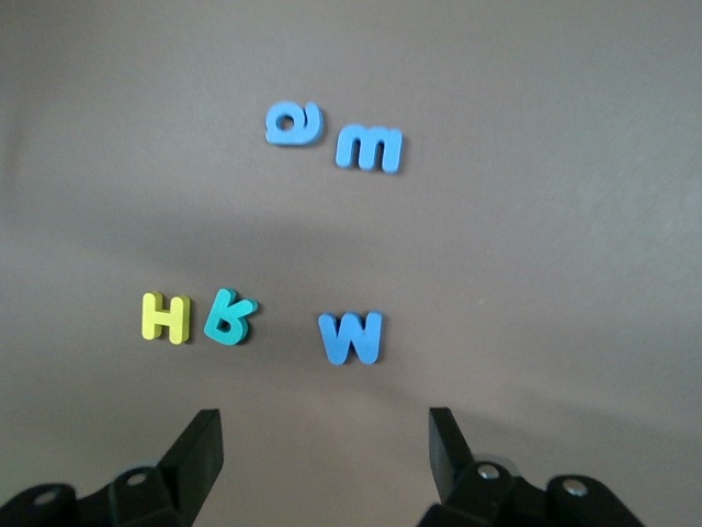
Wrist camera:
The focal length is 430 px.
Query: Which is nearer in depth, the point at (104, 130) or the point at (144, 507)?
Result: point at (144, 507)
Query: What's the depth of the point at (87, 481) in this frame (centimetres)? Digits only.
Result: 31.3
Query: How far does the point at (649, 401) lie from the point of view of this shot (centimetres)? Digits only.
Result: 23.8
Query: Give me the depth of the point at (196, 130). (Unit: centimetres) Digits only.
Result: 26.7
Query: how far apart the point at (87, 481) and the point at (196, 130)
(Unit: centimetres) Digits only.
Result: 27.0
